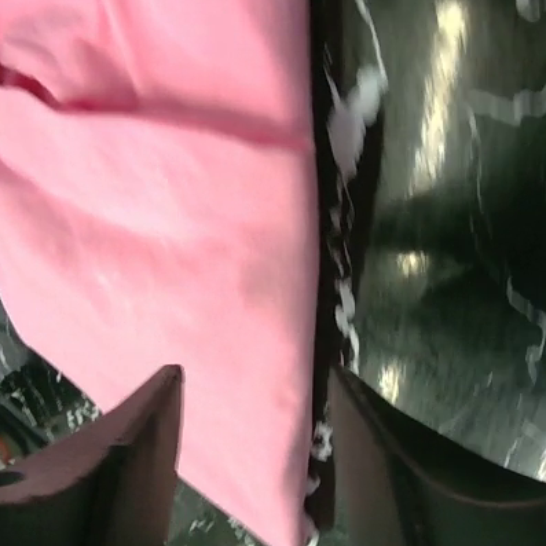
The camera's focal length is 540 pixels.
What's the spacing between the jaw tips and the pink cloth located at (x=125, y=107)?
I'd put it at 3.7 inches.
